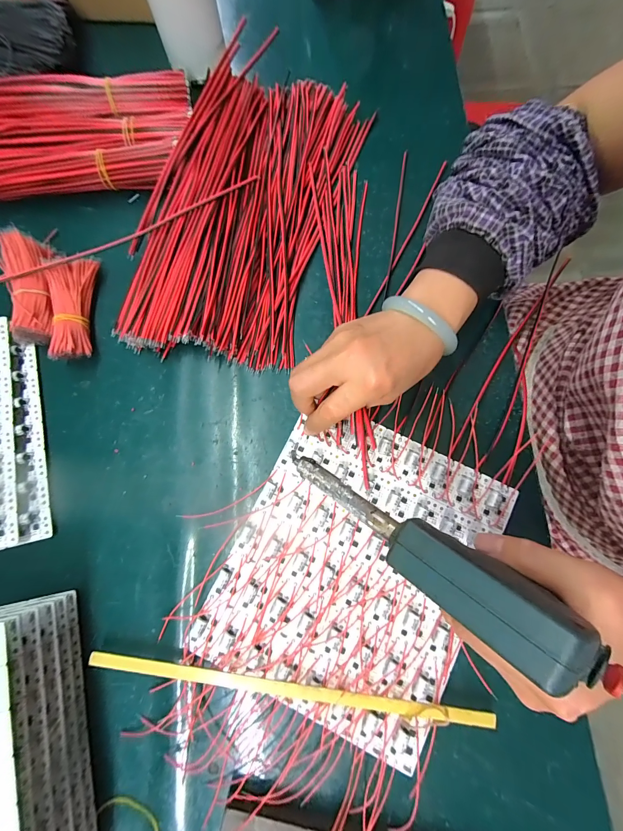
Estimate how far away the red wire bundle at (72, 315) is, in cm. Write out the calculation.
Endpoints: (73, 261), (76, 358)
True size ≈ 9.2 cm
Apparent size = √((76 − 73)² + (358 − 261)²) = 97 px
Focal length ≈ 320 px
Distance = focal length × true size / apparent size = 320 × 9.2 / 97 = 30.4 cm
